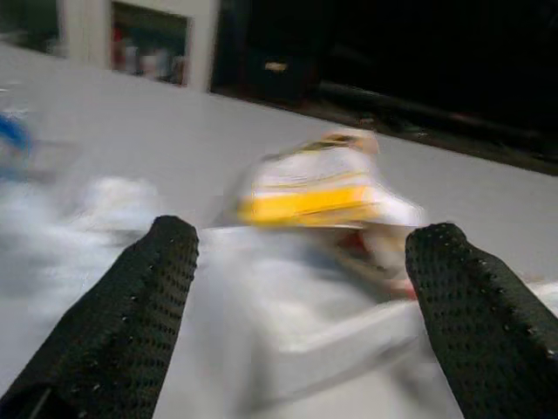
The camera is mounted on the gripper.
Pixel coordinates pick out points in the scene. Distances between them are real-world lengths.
The distance from point (153, 298) to point (336, 205) is 154mm.
The range from the camera to point (336, 205) is 210mm.
In terms of distance to the camera, between point (153, 298) and point (401, 365) the larger belongs to point (401, 365).
Point (348, 220) sits 199mm from the camera.
The straight-line distance between point (149, 50) and point (158, 275) is 1155mm.
The estimated distance from point (401, 365) to point (348, 220) is 82mm.
Measured from the camera, point (158, 275) is 72mm away.
